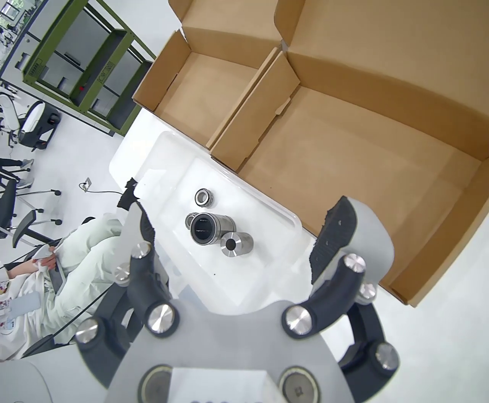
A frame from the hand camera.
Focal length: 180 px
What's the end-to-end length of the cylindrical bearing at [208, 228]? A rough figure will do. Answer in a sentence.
Physically, the cylindrical bearing at [208, 228] is about 78 millimetres in length.
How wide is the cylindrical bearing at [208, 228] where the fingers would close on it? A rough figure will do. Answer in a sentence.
The cylindrical bearing at [208, 228] is approximately 44 millimetres in width.
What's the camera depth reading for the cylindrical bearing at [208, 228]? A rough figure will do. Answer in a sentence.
Looking through the camera, the cylindrical bearing at [208, 228] is about 298 millimetres away.
